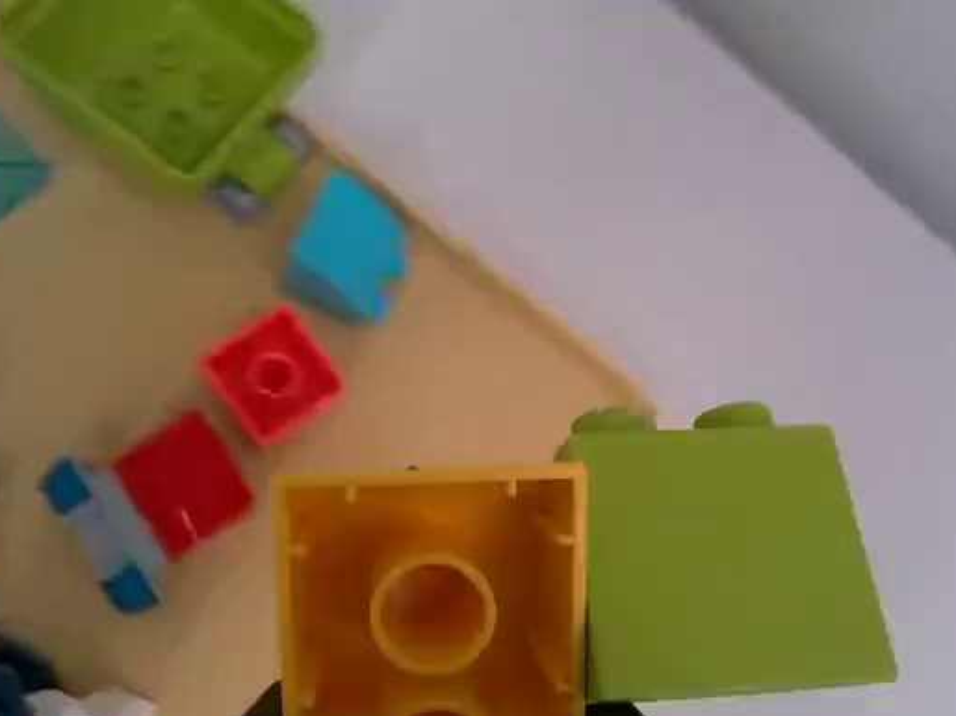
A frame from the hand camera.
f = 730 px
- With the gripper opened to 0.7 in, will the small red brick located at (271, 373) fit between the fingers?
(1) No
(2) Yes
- 1
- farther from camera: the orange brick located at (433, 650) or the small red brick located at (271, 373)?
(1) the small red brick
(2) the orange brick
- 1
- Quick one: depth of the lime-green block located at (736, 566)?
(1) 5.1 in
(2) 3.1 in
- 2
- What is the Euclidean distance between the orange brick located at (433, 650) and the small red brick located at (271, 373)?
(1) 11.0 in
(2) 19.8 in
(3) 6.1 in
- 3
